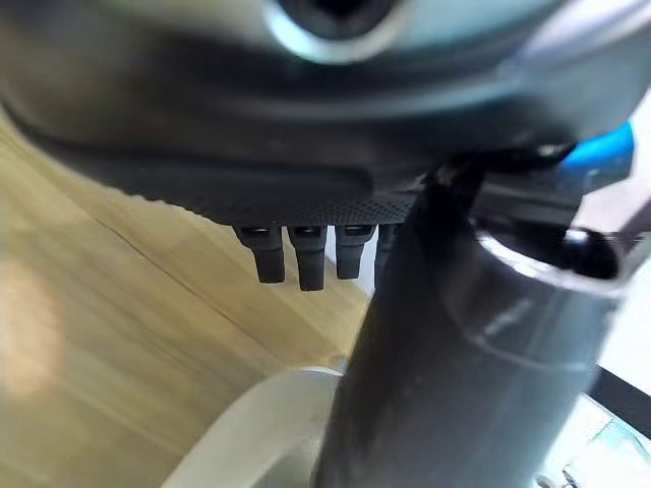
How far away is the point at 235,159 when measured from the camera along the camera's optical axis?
5.4cm

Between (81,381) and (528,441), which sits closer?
(528,441)

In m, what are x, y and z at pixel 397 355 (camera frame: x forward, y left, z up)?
(0.063, -0.012, -0.020)

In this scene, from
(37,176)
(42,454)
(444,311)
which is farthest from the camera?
(37,176)

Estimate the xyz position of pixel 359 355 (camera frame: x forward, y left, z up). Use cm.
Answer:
(7.5, -0.5, -2.4)

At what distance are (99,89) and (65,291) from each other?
0.105m

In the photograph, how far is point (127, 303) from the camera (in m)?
0.131

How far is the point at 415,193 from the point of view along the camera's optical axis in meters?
0.065

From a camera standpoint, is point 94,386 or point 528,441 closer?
point 528,441

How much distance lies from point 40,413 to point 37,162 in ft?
0.334

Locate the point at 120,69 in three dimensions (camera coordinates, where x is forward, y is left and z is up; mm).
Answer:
(45, 32, 28)

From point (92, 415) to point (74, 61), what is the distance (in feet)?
0.369

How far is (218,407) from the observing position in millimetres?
138

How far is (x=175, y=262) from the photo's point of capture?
0.157m

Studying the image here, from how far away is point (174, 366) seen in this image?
13.3 cm

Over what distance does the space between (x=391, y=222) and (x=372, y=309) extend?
28mm

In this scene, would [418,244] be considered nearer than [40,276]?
Yes

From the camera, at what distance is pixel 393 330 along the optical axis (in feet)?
0.210

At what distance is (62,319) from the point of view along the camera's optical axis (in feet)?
0.371

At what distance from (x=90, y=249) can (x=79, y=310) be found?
27 millimetres

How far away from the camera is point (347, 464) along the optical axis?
7.7cm

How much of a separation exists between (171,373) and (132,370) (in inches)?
0.58

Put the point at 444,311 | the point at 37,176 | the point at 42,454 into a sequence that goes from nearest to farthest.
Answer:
the point at 444,311 → the point at 42,454 → the point at 37,176
